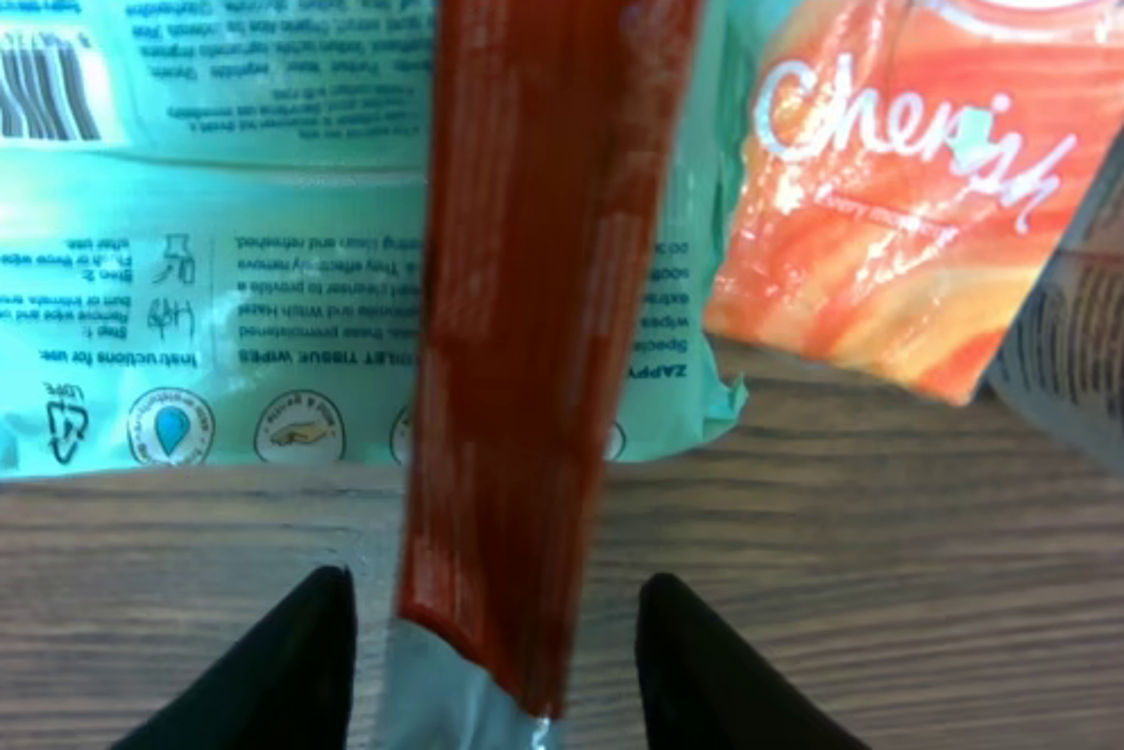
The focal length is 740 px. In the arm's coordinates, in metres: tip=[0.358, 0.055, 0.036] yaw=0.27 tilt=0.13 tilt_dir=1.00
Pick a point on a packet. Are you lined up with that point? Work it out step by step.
Packet: pixel (950, 50)
Where the gripper would land: (482, 450)
Error right in the picture: about 0.057 m
Error up in the picture: about 0.068 m
Picture right, in the arm's axes = (cos(yaw), sin(yaw)) = (cos(0.27), sin(0.27)) = (0.964, 0.267)
Picture up, in the arm's axes = (-sin(yaw), cos(yaw)) = (-0.267, 0.964)
Move = error right * picture right + error up * picture up = 0.057 * (0.964, 0.267) + 0.068 * (-0.267, 0.964) = (0.037, 0.081) m
Target = tip + move = (0.358, 0.055) + (0.037, 0.081) = (0.395, 0.136) m
Distance to move = sqrt(0.037^2 + 0.081^2) = 0.089 m
Lined up (within 0.02 m)? 0.089 >= 0.02, so no
